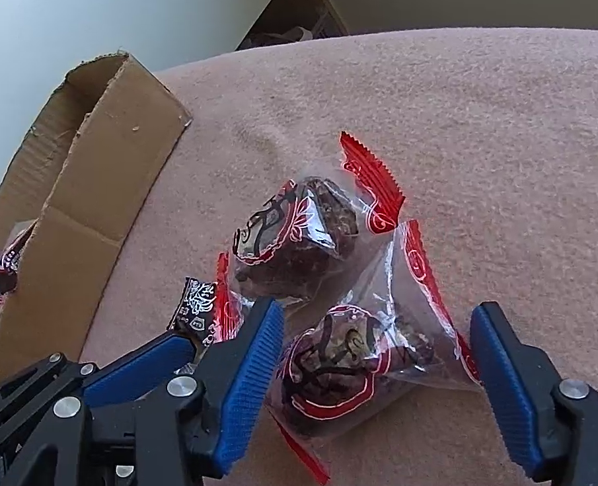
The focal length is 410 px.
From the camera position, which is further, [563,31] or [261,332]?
[563,31]

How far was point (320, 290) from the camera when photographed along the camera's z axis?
0.13 meters

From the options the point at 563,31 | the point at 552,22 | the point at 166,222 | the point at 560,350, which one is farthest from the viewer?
the point at 552,22

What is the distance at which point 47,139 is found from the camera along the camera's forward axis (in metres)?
0.32

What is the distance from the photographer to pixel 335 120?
18.2 centimetres

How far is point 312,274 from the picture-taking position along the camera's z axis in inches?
4.94

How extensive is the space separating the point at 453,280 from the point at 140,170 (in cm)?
19.3

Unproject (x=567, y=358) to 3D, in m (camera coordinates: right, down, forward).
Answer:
(0.075, 0.036, 0.096)

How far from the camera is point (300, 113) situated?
0.642 feet

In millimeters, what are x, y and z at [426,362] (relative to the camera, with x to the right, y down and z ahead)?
(32, 32, 100)

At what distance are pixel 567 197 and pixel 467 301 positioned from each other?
0.159 feet

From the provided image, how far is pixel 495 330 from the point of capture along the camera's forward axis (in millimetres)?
90

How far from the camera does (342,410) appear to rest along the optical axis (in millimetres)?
102

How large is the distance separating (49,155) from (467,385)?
373mm

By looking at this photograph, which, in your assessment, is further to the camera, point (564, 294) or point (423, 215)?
point (423, 215)

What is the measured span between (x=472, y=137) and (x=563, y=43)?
0.209 ft

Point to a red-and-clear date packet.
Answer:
(349, 369)

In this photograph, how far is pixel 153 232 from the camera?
0.23 meters
